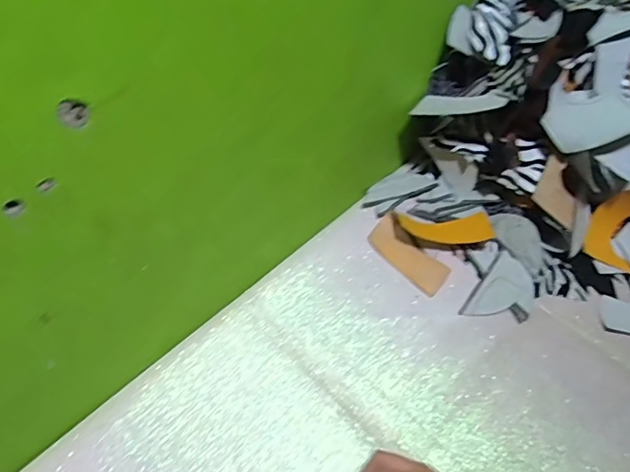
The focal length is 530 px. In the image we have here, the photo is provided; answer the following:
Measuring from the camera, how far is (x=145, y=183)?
0.453 metres

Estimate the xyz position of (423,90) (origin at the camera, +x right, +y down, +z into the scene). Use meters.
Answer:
(0.151, -0.202, 0.704)

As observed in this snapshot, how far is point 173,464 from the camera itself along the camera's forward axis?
564 mm

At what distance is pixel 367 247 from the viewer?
707mm

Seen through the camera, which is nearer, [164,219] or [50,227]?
[50,227]

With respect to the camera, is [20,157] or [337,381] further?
[337,381]

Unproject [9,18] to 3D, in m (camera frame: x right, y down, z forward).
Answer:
(-0.172, -0.124, 0.313)

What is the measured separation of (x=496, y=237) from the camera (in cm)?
69.5

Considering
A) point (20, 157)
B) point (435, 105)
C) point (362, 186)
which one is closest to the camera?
point (20, 157)

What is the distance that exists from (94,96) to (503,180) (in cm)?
51.7

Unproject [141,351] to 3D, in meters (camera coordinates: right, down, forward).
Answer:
(-0.178, 0.119, 0.584)

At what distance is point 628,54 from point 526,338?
15.02 inches

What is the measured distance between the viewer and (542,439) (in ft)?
1.823

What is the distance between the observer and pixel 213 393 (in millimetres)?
605

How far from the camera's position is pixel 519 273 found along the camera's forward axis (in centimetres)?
66.4

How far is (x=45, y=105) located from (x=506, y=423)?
522 millimetres

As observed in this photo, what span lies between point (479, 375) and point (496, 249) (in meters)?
0.177

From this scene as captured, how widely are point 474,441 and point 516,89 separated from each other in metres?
0.407

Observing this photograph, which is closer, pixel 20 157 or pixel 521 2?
pixel 20 157

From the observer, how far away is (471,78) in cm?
68.8

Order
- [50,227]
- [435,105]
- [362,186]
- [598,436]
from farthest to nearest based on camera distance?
1. [362,186]
2. [435,105]
3. [598,436]
4. [50,227]

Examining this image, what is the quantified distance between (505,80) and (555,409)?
395mm

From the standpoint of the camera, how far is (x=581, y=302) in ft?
2.120
